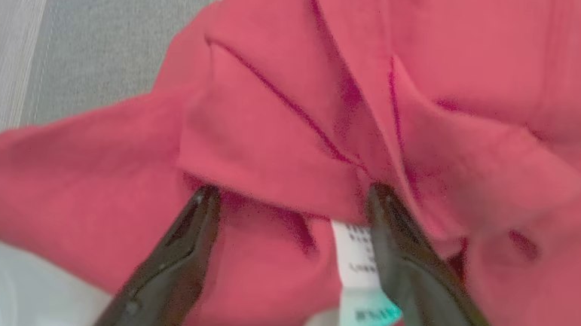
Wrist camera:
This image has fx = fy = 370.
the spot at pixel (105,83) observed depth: 24.9 centimeters.
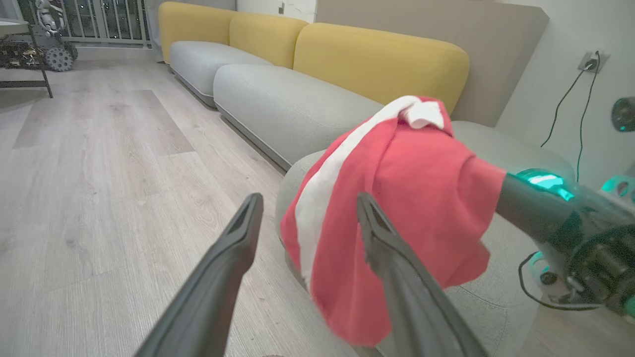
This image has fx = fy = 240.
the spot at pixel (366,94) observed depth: 140.6 centimeters.
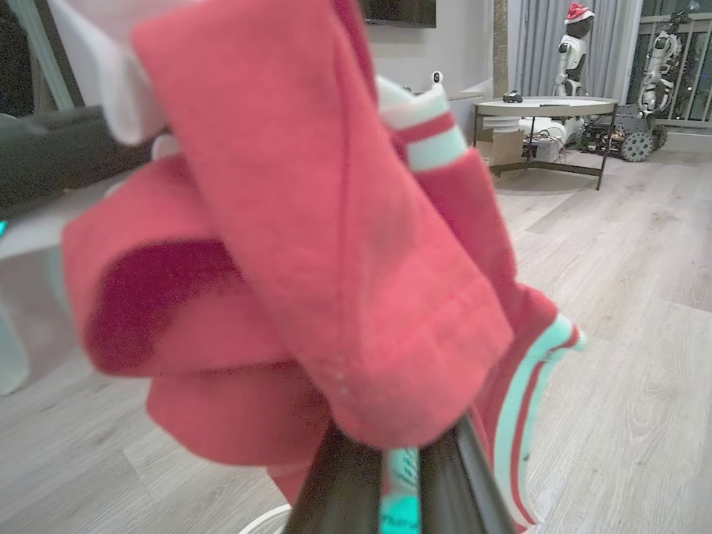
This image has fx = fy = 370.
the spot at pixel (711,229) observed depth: 140.9 centimeters.
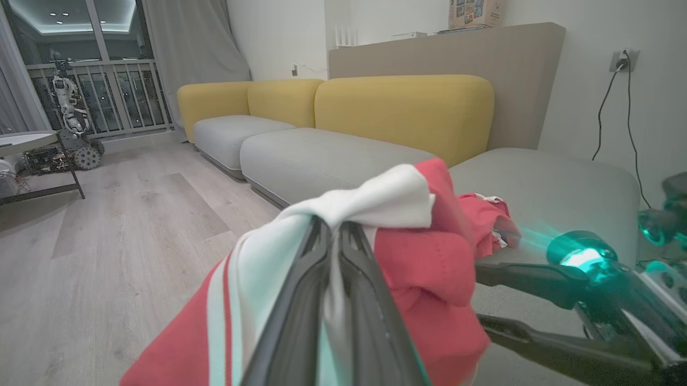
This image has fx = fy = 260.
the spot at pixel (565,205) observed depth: 67.3 centimeters.
